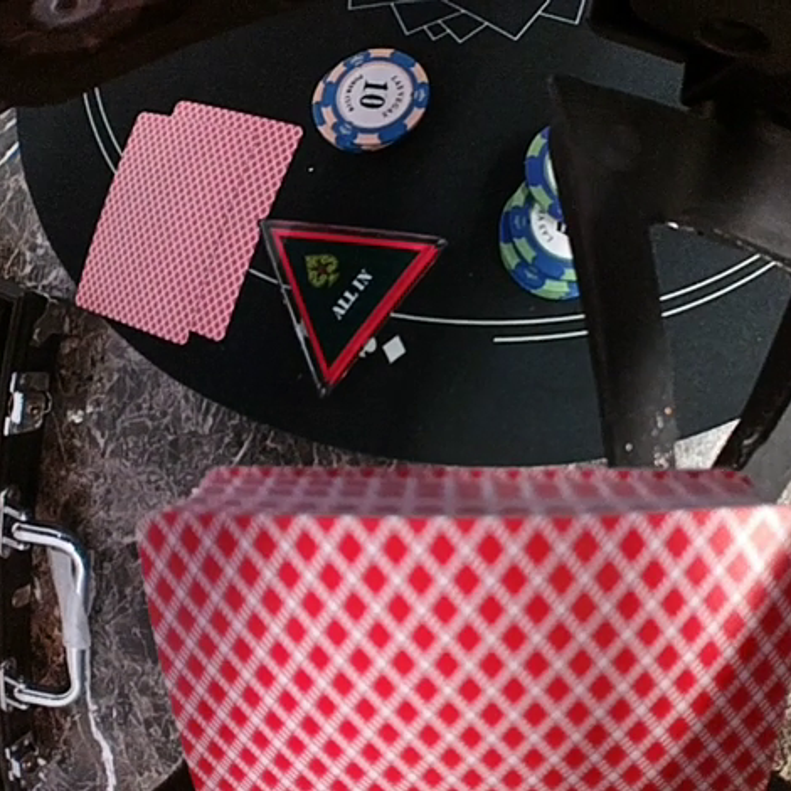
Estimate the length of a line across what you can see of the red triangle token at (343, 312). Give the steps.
Real size: about 5.5 cm
Opposite edges: (337, 384), (352, 230)
Size in pixels = sqrt((352 - 337)^2 + (384 - 230)^2) = 155 px
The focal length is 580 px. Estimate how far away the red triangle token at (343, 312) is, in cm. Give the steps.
Depth = focal length * real size / size in pixels = 580 * 5.5 / 155 = 20.6 cm
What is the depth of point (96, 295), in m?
0.21
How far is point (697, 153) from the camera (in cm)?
7.3
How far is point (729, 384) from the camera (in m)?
0.19
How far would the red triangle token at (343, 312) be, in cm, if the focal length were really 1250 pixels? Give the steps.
Depth = focal length * real size / size in pixels = 1250 * 5.5 / 155 = 44.4 cm
